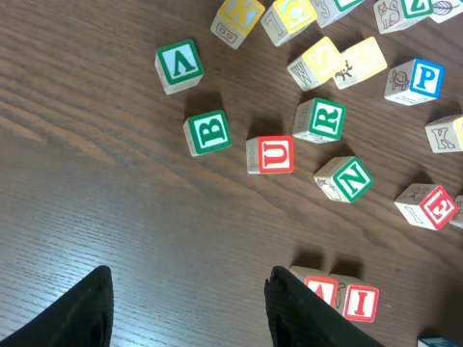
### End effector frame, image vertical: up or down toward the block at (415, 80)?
up

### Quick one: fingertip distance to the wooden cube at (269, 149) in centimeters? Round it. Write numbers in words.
eighteen centimetres

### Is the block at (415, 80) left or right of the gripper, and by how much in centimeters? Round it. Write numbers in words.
right twenty centimetres

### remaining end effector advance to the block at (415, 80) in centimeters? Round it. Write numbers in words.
twenty-one centimetres

